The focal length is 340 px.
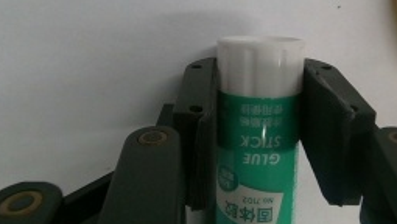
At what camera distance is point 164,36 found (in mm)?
102

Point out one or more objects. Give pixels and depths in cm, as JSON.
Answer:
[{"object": "glue stick", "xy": [259, 154], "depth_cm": 8.3}]

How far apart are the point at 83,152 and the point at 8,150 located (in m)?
0.02

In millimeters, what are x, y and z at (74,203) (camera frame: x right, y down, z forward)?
(-24, 17, 70)

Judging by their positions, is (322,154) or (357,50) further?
(357,50)

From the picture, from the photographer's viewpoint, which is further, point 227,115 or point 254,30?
point 254,30

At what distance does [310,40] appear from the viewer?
11.8cm

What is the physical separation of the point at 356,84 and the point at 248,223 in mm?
76

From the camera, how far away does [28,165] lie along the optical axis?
100 mm

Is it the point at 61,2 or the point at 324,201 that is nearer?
the point at 61,2

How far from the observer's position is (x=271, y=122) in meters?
0.08

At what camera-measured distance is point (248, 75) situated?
0.264 feet

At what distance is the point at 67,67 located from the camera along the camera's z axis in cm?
9.6

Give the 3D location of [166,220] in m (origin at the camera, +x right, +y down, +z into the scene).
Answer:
(-0.005, 0.016, 0.054)

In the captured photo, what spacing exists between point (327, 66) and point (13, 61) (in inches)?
3.26

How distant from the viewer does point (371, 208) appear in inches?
2.78

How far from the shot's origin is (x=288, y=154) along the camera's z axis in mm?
85
